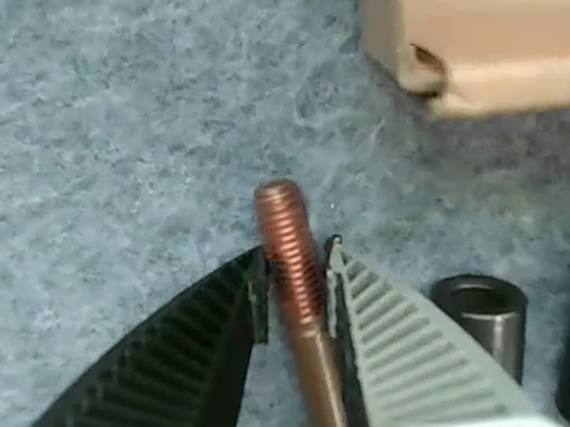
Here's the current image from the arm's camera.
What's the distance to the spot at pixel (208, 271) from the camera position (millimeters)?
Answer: 127 mm
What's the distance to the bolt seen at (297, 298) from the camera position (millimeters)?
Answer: 118 mm
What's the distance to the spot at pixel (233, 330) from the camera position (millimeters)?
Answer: 107 mm
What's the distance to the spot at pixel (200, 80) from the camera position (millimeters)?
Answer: 115 mm
